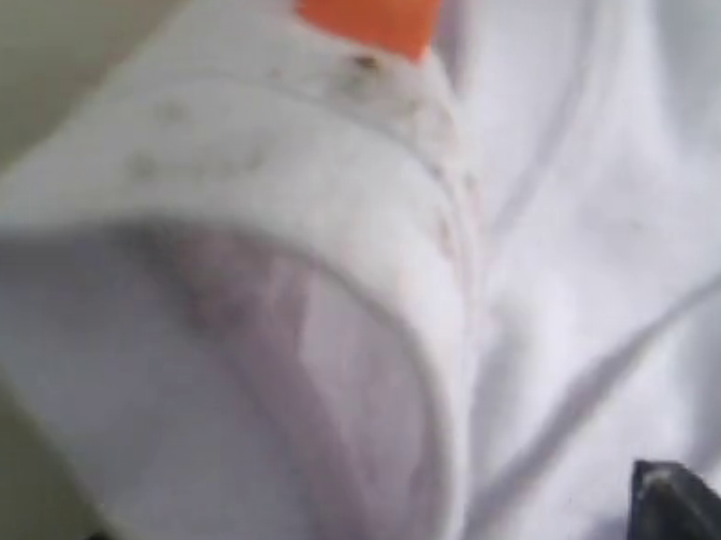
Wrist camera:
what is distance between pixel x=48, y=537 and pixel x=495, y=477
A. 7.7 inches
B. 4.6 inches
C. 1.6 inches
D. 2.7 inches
D
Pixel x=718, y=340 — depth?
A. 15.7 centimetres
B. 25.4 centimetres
A
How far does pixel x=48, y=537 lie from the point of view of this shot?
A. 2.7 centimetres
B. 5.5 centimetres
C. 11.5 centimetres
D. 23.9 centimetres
C
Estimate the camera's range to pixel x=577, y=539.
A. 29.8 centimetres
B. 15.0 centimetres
B
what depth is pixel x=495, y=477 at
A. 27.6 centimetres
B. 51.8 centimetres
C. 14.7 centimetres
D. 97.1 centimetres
C
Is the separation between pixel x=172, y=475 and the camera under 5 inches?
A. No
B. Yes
B
